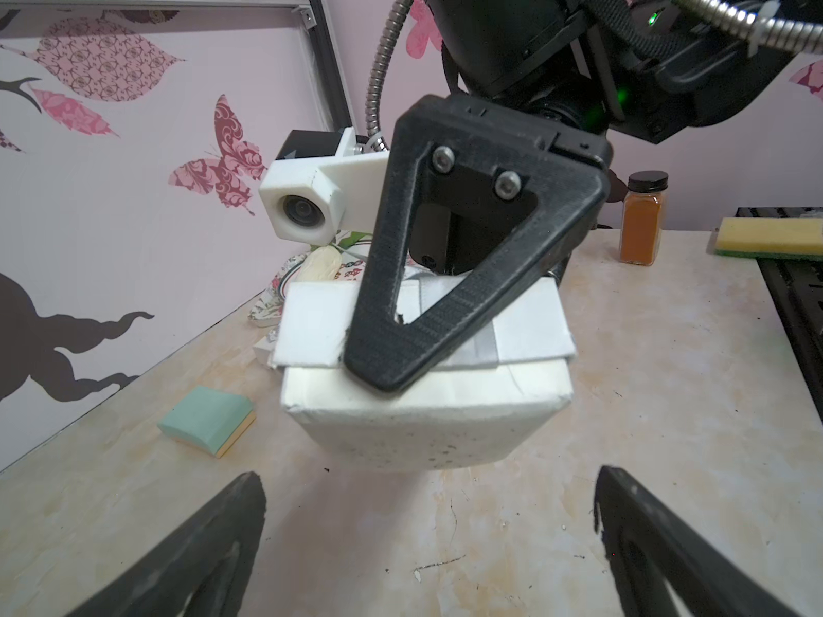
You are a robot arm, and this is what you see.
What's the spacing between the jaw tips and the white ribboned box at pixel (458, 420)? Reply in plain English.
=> 27 millimetres.
